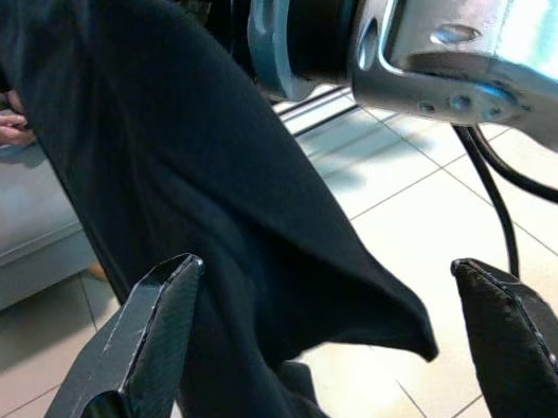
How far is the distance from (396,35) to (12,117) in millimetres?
1036

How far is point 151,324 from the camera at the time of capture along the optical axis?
8.0cm

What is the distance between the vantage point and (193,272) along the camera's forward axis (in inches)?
4.16

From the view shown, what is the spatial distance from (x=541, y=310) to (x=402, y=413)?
2.999 ft

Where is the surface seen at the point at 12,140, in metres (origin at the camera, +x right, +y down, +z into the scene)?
(-0.575, -0.148, 0.952)

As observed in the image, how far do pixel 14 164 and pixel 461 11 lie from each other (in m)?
1.060

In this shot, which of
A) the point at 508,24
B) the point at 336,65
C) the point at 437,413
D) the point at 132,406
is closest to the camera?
the point at 132,406

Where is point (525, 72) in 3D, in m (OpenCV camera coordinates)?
(0.068, -0.038, 0.114)

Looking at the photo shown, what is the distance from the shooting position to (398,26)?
0.423 feet

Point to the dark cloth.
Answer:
[226,203]

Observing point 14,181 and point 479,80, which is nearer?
point 479,80

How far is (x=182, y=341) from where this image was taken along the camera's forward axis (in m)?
0.095

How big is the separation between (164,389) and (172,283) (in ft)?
0.070

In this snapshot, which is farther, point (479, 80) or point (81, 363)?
point (479, 80)

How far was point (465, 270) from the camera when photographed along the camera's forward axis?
0.102 metres

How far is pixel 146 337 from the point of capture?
0.254 ft

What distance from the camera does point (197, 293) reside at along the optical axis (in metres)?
0.110

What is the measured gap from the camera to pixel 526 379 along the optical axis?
0.074 metres
